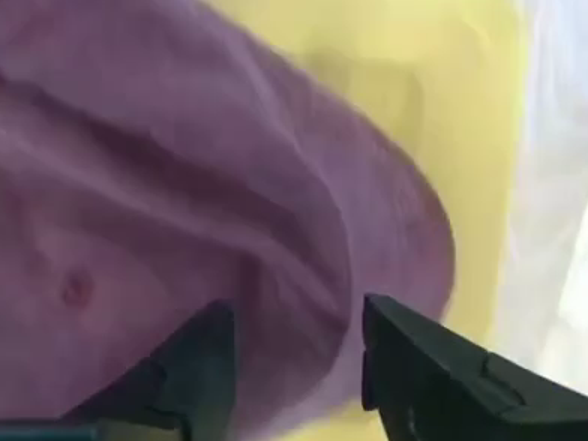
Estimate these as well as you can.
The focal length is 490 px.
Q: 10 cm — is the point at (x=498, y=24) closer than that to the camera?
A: no
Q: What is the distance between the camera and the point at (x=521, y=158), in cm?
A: 23.3 cm
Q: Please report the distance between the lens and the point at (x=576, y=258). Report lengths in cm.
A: 24.0 cm
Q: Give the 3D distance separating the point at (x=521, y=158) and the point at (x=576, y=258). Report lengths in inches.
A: 2.2 in
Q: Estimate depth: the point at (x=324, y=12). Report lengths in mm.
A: 220 mm
